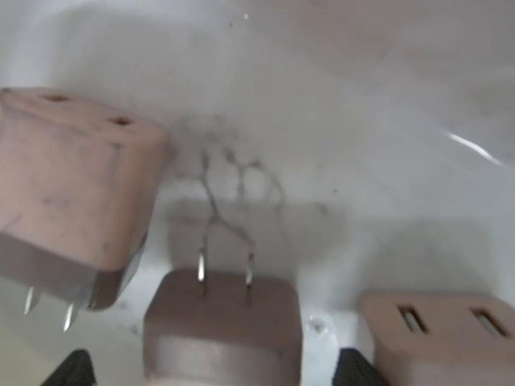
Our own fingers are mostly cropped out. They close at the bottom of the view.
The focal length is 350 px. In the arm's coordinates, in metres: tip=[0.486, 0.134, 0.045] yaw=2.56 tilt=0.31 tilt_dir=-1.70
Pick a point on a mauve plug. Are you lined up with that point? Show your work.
Mauve plug: at (218, 379)
Spot straight below the gripper: (216, 376)
Error right in the picture ≈ 0.002 m
Error up in the picture ≈ 0.005 m
Picture right, in the arm's axes = (cos(yaw), sin(yaw)) = (cos(2.56), sin(2.56)) = (-0.836, 0.549)
Picture up, in the arm's axes = (-sin(yaw), cos(yaw)) = (-0.549, -0.836)
Move = error right * picture right + error up * picture up = 0.002 * (-0.836, 0.549) + 0.005 * (-0.549, -0.836) = (-0.004, -0.003) m
New position = tip + move = (0.486, 0.134) + (-0.004, -0.003) = (0.482, 0.131) m
Length of the move = sqrt((-0.004)^2 + (-0.003)^2) = 0.005 m
Lined up (within 0.02 m)? 0.005 < 0.02, so yes
